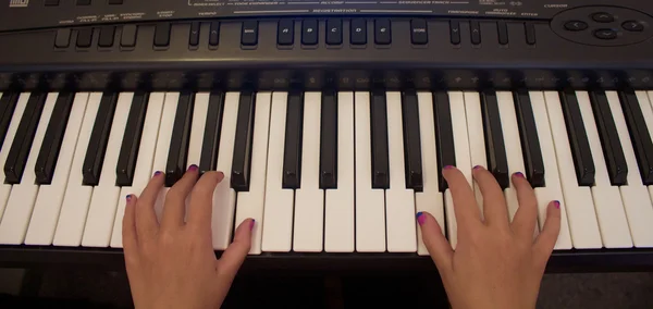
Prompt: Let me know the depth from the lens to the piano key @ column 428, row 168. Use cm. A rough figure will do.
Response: 57 centimetres

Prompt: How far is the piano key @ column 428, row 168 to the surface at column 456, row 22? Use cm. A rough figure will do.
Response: 12 centimetres

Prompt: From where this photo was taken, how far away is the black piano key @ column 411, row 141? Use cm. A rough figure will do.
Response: 58 centimetres

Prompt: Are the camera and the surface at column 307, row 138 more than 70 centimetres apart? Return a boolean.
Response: False

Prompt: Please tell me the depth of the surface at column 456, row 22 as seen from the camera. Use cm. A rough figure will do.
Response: 58 centimetres

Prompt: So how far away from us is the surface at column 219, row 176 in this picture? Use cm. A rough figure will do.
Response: 56 centimetres

